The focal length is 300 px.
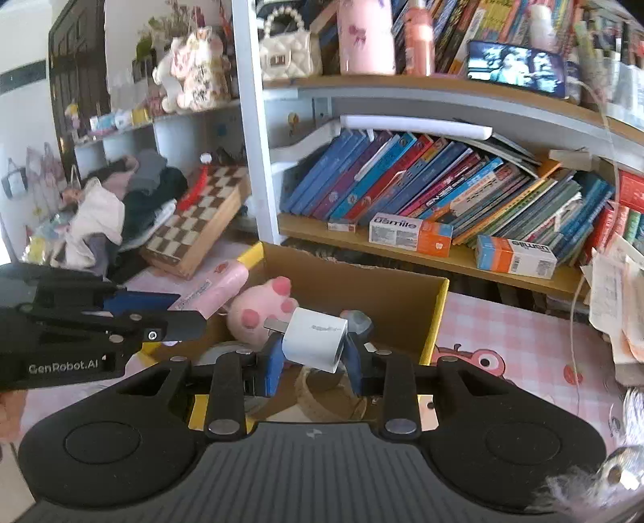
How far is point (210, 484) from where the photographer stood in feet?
0.129

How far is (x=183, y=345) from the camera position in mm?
288

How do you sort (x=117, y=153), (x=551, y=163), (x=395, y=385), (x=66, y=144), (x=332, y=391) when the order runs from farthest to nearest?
1. (x=66, y=144)
2. (x=117, y=153)
3. (x=551, y=163)
4. (x=332, y=391)
5. (x=395, y=385)

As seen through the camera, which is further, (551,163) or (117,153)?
(117,153)

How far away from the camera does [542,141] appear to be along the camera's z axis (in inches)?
16.33

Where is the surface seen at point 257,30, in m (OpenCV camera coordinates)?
(-0.096, -0.428, 0.412)

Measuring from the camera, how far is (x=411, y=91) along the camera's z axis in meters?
0.438

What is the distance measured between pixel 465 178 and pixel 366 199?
193mm

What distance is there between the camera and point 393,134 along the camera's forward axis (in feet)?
1.570

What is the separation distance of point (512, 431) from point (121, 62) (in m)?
1.635

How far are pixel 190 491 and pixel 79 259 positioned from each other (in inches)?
25.81

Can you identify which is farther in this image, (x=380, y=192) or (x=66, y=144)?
(x=66, y=144)

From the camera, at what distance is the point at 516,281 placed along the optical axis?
0.410m

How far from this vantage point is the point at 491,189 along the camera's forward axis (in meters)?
0.431

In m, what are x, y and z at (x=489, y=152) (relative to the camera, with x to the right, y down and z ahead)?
(0.290, -0.187, 0.400)

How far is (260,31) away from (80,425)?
593 mm

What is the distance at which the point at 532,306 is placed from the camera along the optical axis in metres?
0.490

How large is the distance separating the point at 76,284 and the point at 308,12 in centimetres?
53.1

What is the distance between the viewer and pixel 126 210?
57.1cm

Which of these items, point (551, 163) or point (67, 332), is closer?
point (67, 332)

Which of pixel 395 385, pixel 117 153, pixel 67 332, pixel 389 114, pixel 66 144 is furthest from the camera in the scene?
pixel 66 144

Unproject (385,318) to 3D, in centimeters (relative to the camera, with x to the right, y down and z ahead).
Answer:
(8.8, 5.9, 34.5)

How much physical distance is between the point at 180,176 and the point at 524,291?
34.28 inches
